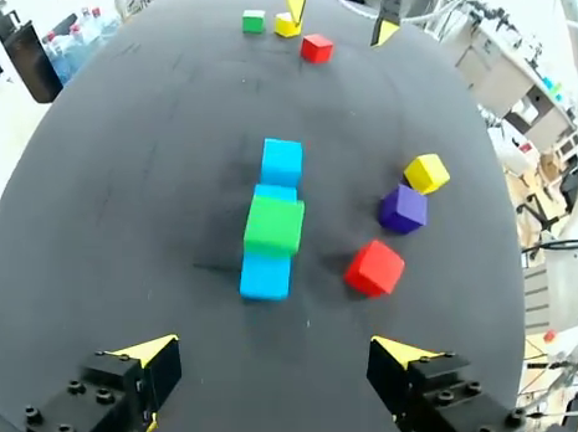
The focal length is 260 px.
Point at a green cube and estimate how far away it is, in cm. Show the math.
Pixel: (274, 230)
Edge pixels: (247, 222), (300, 231)
Apparent size = sqrt((300 - 247)**2 + (231 - 222)**2) = 54 px
True size ~ 3.0 cm
Distance from the camera = focal length * true size / apparent size = 260 * 3.0 / 54 = 14.4 cm
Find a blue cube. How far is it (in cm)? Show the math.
Pixel: (281, 162)
Edge pixels: (263, 161), (301, 165)
Apparent size = sqrt((301 - 263)**2 + (165 - 161)**2) = 38 px
True size ~ 3.0 cm
Distance from the camera = focal length * true size / apparent size = 260 * 3.0 / 38 = 20.5 cm
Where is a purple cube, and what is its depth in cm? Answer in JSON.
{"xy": [403, 209], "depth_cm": 19.3}
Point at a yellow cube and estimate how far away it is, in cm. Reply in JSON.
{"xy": [425, 174], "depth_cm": 21.4}
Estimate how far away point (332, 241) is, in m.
0.21
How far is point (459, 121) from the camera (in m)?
0.30
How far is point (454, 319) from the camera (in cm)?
20.1
